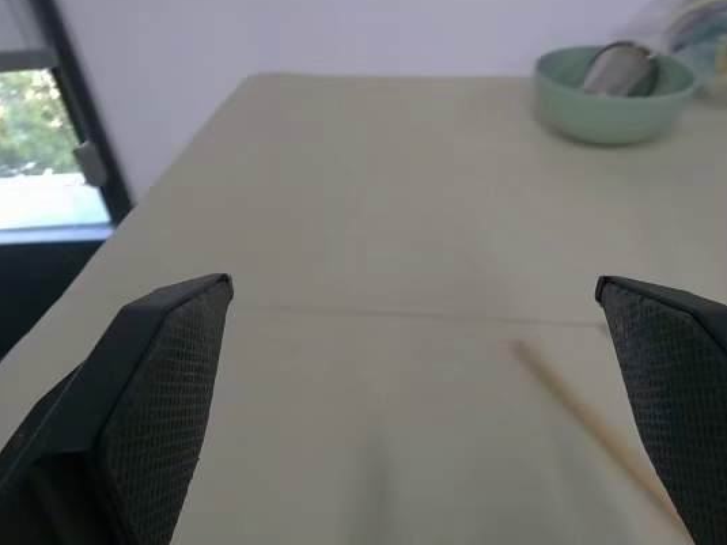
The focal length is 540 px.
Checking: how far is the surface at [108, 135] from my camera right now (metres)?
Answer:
Around 0.878 metres.
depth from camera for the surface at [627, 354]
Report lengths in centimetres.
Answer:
About 9.3 centimetres from the camera.
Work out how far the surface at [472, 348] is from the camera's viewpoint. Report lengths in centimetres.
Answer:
It's about 29.6 centimetres away.
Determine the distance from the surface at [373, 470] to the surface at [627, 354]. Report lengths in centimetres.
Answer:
They're about 17.1 centimetres apart.
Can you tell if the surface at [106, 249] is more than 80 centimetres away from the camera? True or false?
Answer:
False
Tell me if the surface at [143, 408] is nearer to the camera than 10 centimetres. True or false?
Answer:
True
